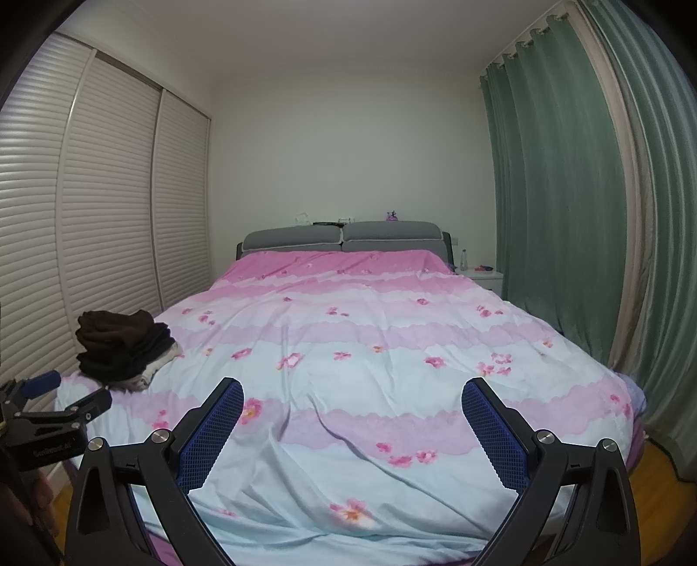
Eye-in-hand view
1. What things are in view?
Bed, folded clothes, curtains, slatted closet doors, nightstand, bottle, gripper jaws
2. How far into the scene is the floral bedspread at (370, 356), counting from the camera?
0.70 m
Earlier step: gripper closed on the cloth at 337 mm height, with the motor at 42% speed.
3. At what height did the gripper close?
337 mm
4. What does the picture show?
A bedroom with a large bed under a floral cover, a stack of folded dark clothes on it, and black gripper jaws in the foreground.
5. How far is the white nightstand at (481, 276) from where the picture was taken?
2.39 m
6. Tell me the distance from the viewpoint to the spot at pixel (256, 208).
2.44 m
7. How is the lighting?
Dim and fairly even
